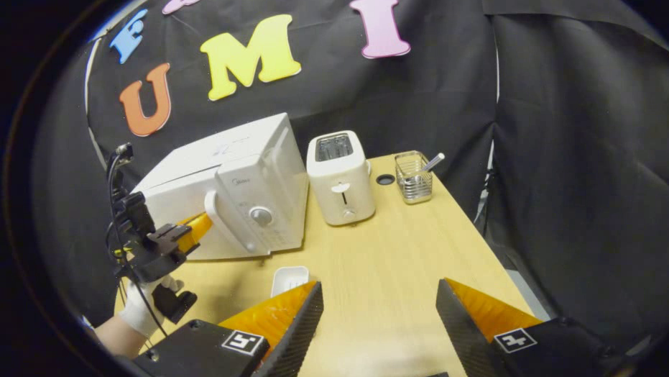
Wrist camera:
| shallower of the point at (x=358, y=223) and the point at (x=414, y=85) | The point at (x=358, y=223) |
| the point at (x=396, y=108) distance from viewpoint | 76.8 centimeters |
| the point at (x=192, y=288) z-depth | 46.1 centimeters |
